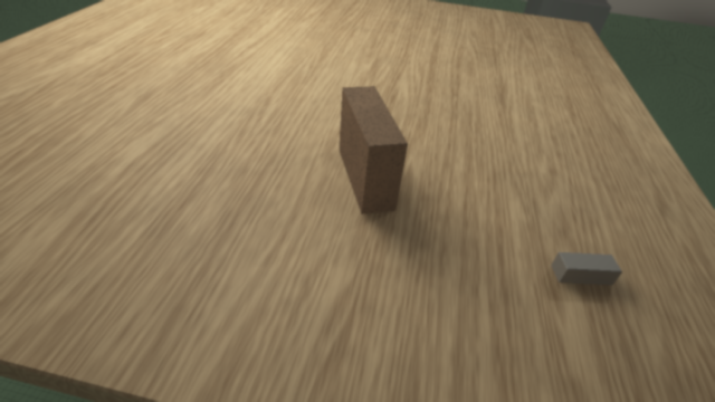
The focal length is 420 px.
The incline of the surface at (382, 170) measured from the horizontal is 90 degrees.
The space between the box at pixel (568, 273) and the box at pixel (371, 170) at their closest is 16.1 centimetres.
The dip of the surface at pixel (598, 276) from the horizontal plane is 88 degrees.
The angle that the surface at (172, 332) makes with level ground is 0 degrees.
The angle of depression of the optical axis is 41 degrees.
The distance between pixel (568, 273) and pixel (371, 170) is 20.4 centimetres.
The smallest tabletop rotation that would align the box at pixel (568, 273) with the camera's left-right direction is 0 degrees.
